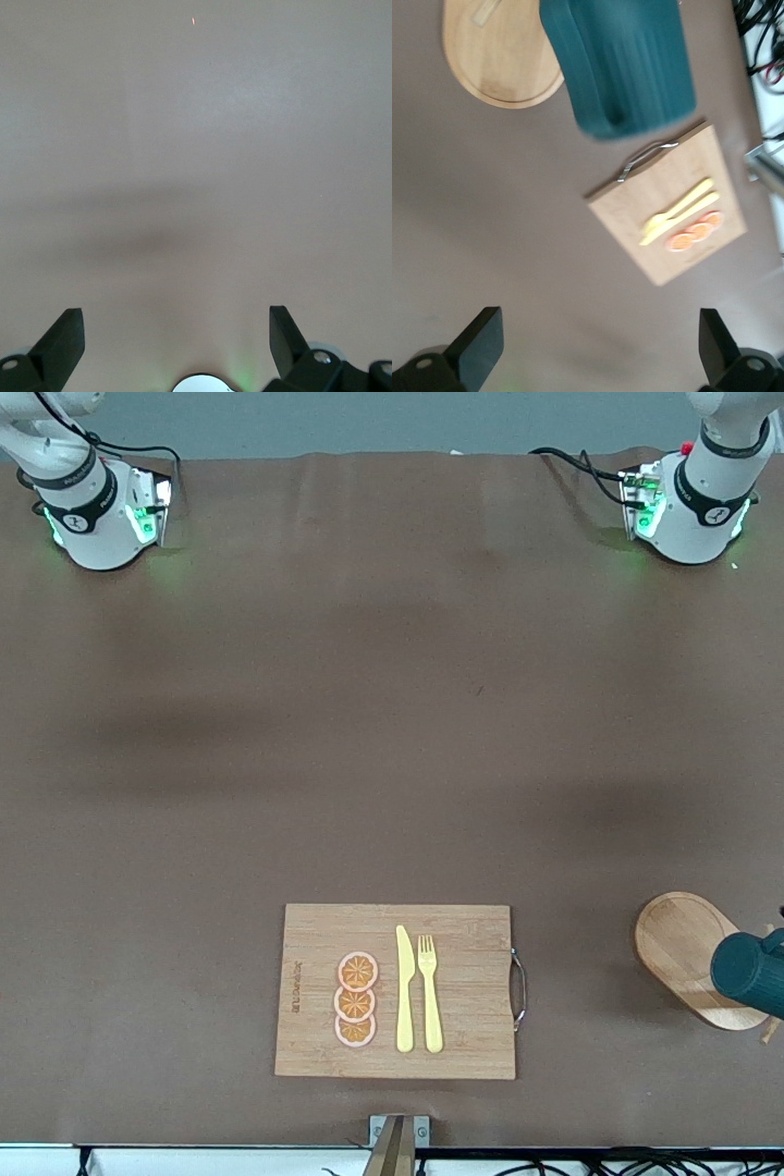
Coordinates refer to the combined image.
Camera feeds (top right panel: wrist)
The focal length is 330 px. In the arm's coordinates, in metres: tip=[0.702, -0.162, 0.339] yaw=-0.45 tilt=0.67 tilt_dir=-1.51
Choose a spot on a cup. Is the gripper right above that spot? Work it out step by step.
Cup: pixel (619, 60)
Where the gripper would land: (515, 99)
Error right in the image ≈ 0.043 m
Error up in the image ≈ 0.101 m
Image right, in the arm's axes = (cos(yaw), sin(yaw)) = (cos(-0.45), sin(-0.45)) = (0.900, -0.435)
Image up, in the arm's axes = (-sin(yaw), cos(yaw)) = (0.435, 0.900)
Move = error right · image right + error up · image up = 0.043 · (0.900, -0.435) + 0.101 · (0.435, 0.900) = (0.083, 0.072) m
Target = tip + move = (0.702, -0.162) + (0.083, 0.072) = (0.785, -0.090) m
Length of the move = √(0.083² + 0.072²) = 0.110 m
Lined up (within 0.02 m)? 0.110 ≥ 0.02, so no
